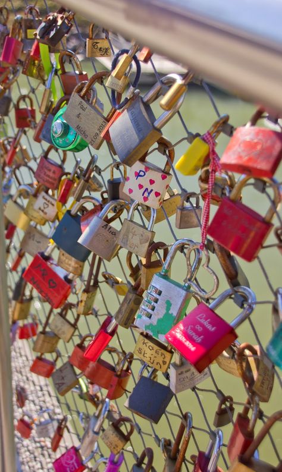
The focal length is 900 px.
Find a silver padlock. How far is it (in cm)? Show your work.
Pixel: (102, 233)
Edge pixels: (97, 255), (110, 201)
Size in pixels = sqrt((110 - 97)^2 + (255 - 201)^2) = 56 px
Real size: about 5.3 cm
Depth = focal length * real size / size in pixels = 900 * 5.3 / 56 = 85.2 cm
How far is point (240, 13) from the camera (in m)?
0.391
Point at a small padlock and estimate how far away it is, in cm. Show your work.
Pixel: (150, 399)
Edge pixels: (145, 363), (152, 422)
Size in pixels = sqrt((152 - 145)^2 + (422 - 363)^2) = 59 px
Real size: about 5.4 cm
Depth = focal length * real size / size in pixels = 900 * 5.4 / 59 = 82.4 cm
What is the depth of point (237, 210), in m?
0.652
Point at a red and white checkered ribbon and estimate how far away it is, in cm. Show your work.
Pixel: (210, 183)
Edge pixels: (202, 249), (209, 132)
Size in pixels = sqrt((209 - 202)^2 + (249 - 132)^2) = 117 px
Real size: about 8.7 cm
Depth = focal length * real size / size in pixels = 900 * 8.7 / 117 = 66.9 cm
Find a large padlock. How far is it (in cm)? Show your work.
Pixel: (166, 296)
Edge pixels: (150, 333), (191, 240)
Size in pixels = sqrt((191 - 150)^2 + (333 - 240)^2) = 102 px
Real size: about 8.6 cm
Depth = focal length * real size / size in pixels = 900 * 8.6 / 102 = 75.9 cm
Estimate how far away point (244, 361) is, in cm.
71.5
